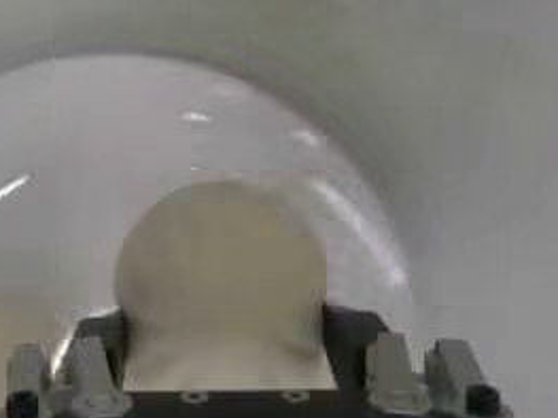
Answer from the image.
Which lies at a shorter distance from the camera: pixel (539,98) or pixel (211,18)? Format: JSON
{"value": "pixel (211,18)"}
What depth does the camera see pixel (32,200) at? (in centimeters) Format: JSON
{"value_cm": 32.5}
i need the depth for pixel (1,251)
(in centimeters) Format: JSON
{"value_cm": 32.2}
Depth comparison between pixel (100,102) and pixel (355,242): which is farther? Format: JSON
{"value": "pixel (355,242)"}
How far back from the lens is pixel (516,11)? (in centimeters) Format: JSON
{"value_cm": 42.3}
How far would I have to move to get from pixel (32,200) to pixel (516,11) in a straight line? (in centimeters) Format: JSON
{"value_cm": 29.7}
